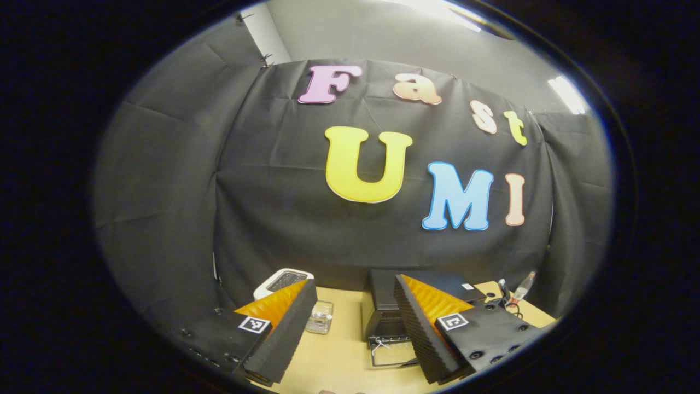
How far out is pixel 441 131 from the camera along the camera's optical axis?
674 mm

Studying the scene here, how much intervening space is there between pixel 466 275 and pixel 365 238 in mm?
604

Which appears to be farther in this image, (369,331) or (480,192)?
(480,192)

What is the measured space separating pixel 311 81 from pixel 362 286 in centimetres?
120.3

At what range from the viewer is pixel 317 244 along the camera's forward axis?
0.700m

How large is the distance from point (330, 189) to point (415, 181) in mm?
346

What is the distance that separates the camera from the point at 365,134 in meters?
0.683

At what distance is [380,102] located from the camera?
68.9 cm

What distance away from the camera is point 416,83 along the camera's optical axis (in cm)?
67.7

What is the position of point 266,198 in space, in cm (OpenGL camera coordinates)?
(-36.3, 1.4, -69.5)

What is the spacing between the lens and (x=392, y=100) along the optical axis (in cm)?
68.6

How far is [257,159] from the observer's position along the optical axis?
0.694 meters

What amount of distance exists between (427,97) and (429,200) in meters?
0.593

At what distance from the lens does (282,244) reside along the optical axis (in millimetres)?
711

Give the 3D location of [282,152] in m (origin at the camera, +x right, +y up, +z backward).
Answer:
(-0.296, 0.238, -0.692)

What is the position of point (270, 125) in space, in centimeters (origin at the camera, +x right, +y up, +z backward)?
(-38.1, 41.3, -70.0)

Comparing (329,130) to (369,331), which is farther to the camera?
(329,130)

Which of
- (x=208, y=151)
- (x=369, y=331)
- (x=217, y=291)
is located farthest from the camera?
(x=217, y=291)

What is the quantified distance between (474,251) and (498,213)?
25.3cm

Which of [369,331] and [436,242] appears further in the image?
[436,242]

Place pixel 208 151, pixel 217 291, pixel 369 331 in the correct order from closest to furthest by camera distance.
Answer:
pixel 369 331 < pixel 208 151 < pixel 217 291

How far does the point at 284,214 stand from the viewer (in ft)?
2.283

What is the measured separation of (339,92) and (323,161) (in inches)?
16.75
